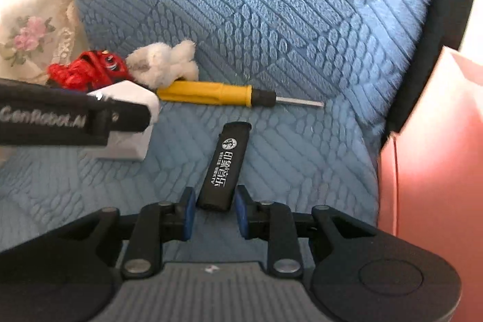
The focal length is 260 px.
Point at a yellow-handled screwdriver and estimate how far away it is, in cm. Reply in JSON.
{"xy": [218, 93], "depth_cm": 21.2}
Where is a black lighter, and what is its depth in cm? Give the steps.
Position in the image: (225, 164)
Endpoints: (211, 161), (240, 170)
Apparent size = sqrt((240 - 211)**2 + (170 - 161)**2) = 30 px
True size ~ 2.0 cm
Distance from the camera = focal length * true size / apparent size = 260 * 2.0 / 30 = 17.3 cm
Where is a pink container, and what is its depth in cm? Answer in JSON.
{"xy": [431, 159], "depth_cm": 10.7}
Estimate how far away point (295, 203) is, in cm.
16.1
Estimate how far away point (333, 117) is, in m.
0.196
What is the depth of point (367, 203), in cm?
15.4
